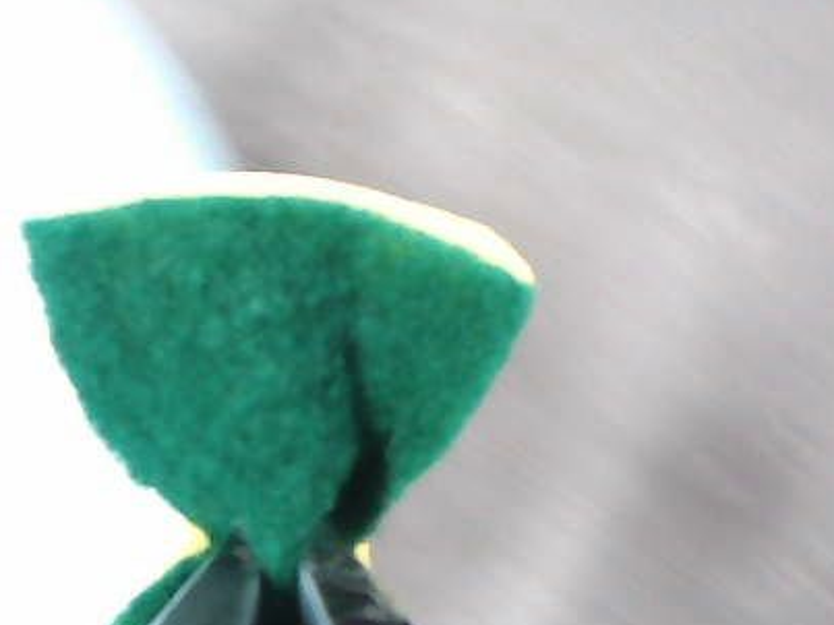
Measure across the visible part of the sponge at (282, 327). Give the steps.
Physical size: about 5.3 cm
Opposite edges: (131, 201), (436, 456)
Size in pixels = sqrt((436 - 131)^2 + (456 - 201)^2) = 398 px
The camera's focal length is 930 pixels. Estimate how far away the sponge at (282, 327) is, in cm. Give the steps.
Depth = focal length * physical size / size in pixels = 930 * 5.3 / 398 = 12.4 cm
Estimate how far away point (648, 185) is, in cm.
34.7
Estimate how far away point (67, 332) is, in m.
0.123
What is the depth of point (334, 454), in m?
0.122
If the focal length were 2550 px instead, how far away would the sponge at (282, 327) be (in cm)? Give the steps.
Depth = focal length * physical size / size in pixels = 2550 * 5.3 / 398 = 34.0 cm
